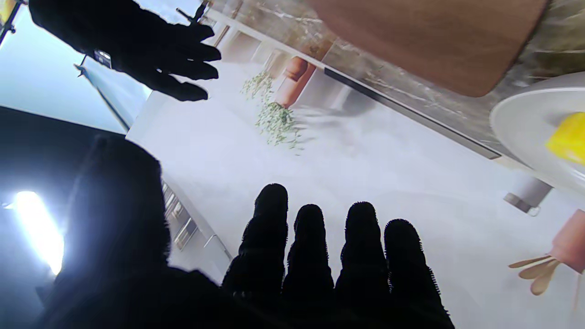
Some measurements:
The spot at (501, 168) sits 49.4 cm from the camera.
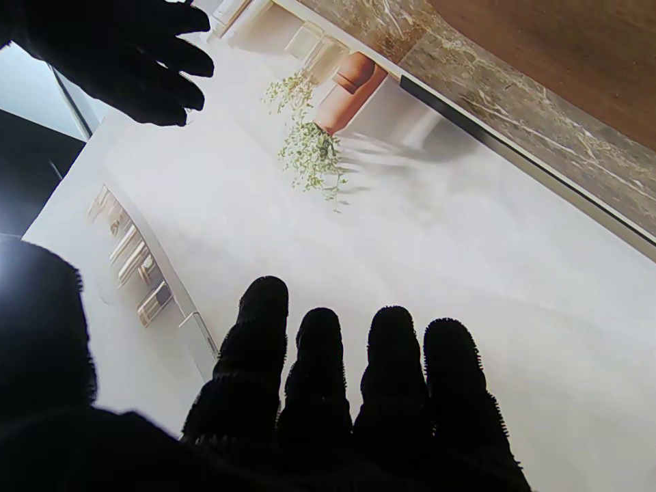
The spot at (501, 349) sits 53.5 cm from the camera.
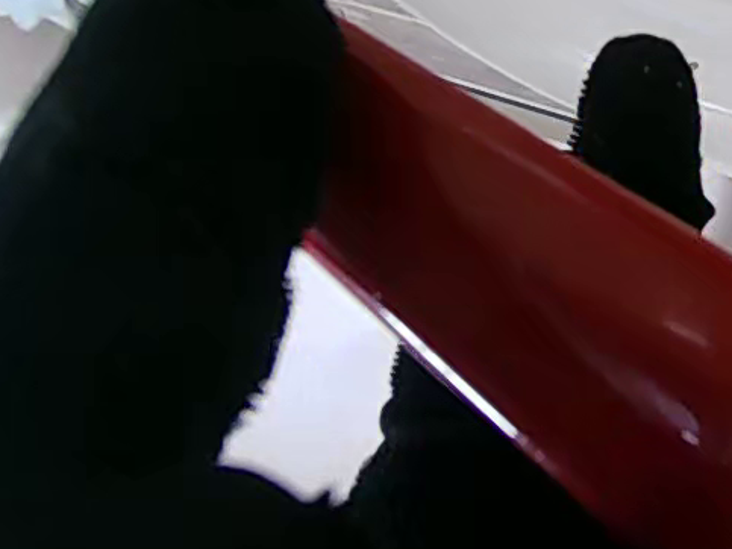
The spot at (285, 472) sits 58.8 cm from the camera.
